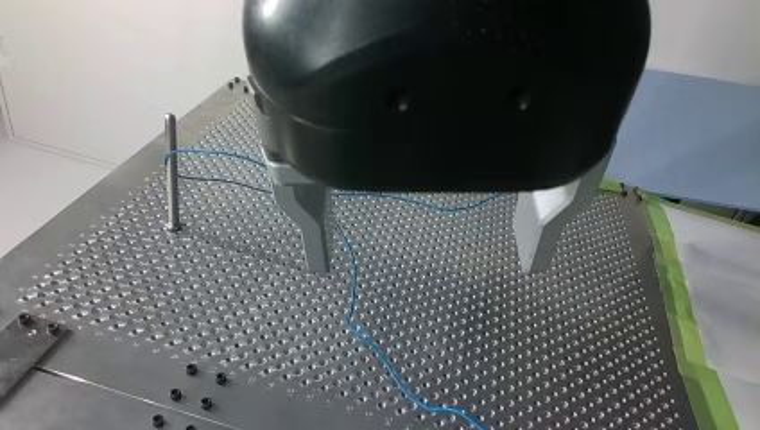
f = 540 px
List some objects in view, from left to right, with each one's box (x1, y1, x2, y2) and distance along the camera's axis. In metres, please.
1. metal plate: [0, 88, 694, 428], 0.678 m
2. metal plate: [0, 314, 68, 403], 0.515 m
3. metal rod: [165, 113, 181, 233], 0.617 m
4. green tape: [599, 179, 622, 194], 1.028 m
5. green tape: [642, 194, 738, 430], 0.633 m

